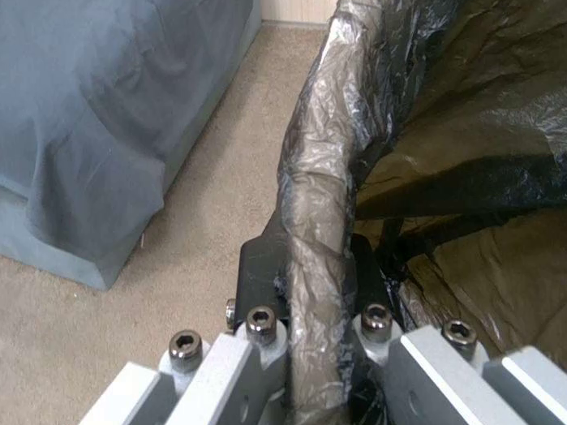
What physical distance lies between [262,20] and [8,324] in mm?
853

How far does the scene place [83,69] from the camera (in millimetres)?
517

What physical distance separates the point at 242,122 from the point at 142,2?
0.336 meters

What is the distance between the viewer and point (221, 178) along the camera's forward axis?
820 mm

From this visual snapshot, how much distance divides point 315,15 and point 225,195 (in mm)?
537

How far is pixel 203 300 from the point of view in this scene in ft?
2.187

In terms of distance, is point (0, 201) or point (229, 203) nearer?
point (0, 201)

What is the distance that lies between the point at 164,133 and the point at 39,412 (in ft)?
1.217

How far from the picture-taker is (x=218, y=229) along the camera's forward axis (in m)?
0.749

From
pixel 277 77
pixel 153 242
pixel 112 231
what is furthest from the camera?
pixel 277 77

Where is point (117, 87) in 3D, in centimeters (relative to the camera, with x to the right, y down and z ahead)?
(-23.5, -13.3, 54.9)

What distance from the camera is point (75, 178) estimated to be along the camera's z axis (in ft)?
1.678

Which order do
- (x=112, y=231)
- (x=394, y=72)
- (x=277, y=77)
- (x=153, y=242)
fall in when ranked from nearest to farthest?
(x=394, y=72) < (x=112, y=231) < (x=153, y=242) < (x=277, y=77)

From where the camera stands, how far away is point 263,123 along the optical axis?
35.66 inches

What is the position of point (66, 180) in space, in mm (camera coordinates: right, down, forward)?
(-281, -31, 504)

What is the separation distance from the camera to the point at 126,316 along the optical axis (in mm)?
660

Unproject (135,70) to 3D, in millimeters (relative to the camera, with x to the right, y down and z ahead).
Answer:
(-222, -159, 583)

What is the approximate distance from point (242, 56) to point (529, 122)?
3.011 ft

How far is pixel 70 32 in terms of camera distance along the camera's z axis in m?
0.566

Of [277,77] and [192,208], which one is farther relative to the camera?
[277,77]

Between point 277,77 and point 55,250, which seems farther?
point 277,77

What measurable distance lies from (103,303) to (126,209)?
0.186m

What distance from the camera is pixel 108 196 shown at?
0.547 meters
